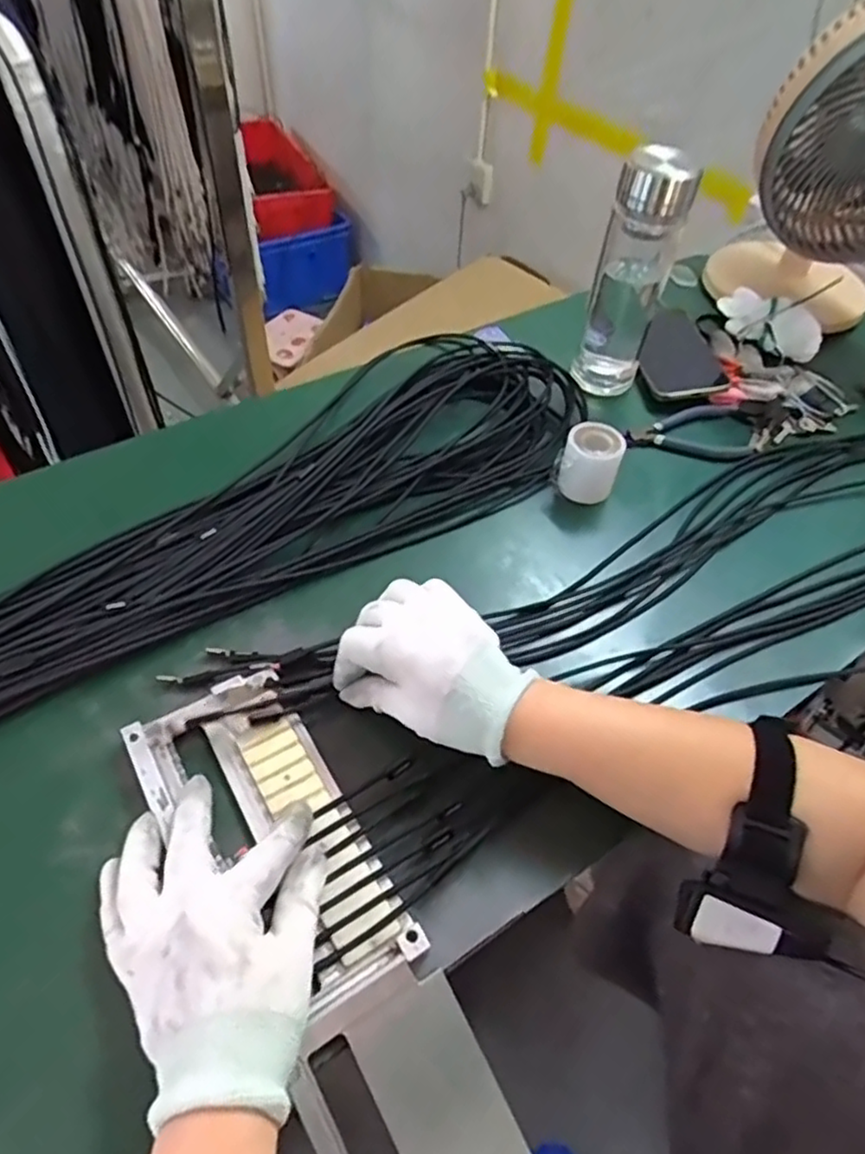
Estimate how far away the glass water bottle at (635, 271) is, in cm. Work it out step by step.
Edge pixels: (672, 146), (590, 396)
Real size ≈ 24.6 cm
Size in pixels = √((672 - 590)² + (396 - 146)²) = 263 px
Focal length ≈ 680 px
Depth = focal length × real size / size in pixels = 680 × 24.6 / 263 = 63.6 cm
